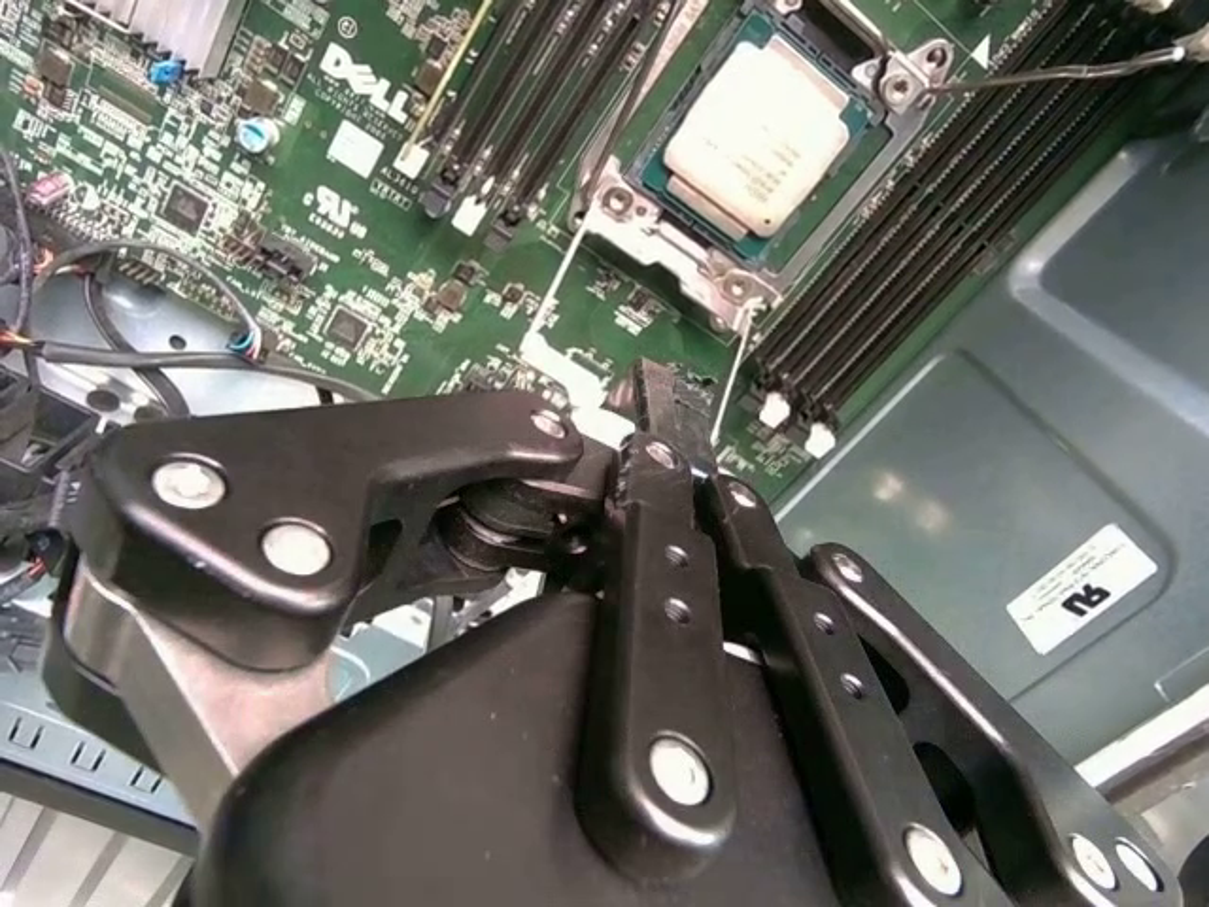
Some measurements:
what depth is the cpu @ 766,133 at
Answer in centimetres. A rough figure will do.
21cm
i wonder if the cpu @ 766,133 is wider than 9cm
nope
